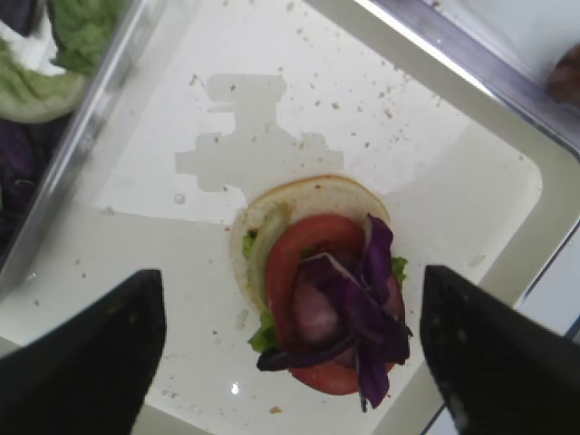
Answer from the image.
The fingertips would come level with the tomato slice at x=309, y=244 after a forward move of 91 mm.
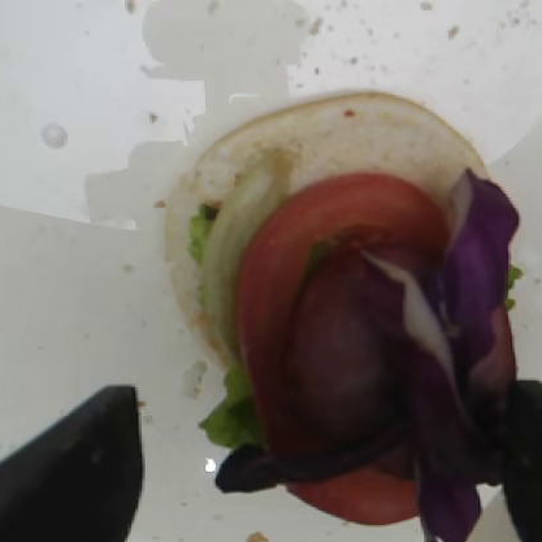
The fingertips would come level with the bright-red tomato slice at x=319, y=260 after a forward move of 36 mm.
